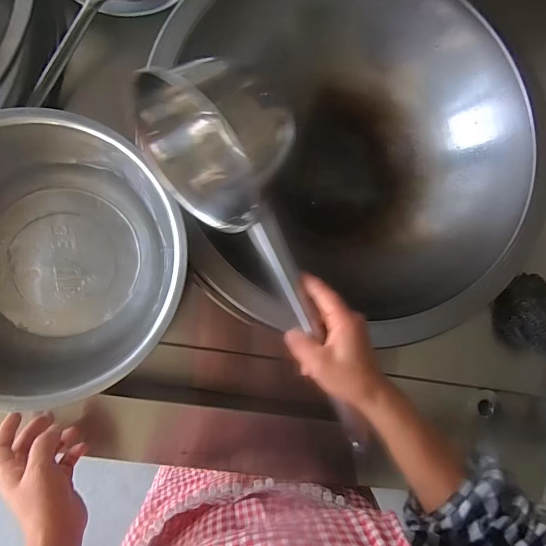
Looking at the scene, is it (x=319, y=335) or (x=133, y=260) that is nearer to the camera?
(x=319, y=335)

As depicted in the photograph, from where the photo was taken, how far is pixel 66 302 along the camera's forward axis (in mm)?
498

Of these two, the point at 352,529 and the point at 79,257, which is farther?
the point at 79,257

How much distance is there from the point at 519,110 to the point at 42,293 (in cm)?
72.1

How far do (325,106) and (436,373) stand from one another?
515mm

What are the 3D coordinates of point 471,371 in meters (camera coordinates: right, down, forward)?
(0.355, 0.176, 0.711)

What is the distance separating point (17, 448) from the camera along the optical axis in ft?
1.328

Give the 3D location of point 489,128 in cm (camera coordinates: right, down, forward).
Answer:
(34.5, -23.1, 62.3)

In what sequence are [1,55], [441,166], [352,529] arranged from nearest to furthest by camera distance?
[352,529]
[1,55]
[441,166]

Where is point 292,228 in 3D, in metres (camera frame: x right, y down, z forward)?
(0.037, -0.083, 0.727)

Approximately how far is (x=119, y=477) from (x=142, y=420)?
0.599 metres

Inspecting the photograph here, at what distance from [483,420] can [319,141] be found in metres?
0.512

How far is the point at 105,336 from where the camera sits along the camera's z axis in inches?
19.36

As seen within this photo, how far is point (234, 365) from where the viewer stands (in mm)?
610

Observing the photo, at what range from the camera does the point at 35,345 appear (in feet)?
1.564

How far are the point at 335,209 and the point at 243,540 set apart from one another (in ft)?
1.853

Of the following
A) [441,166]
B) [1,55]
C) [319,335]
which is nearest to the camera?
[319,335]

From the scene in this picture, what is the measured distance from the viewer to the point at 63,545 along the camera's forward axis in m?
0.345

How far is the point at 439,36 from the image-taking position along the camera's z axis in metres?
0.602

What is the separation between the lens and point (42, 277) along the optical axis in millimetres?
498

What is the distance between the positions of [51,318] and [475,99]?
0.700 meters

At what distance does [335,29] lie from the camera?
52.5 centimetres

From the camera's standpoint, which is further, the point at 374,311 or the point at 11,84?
the point at 374,311
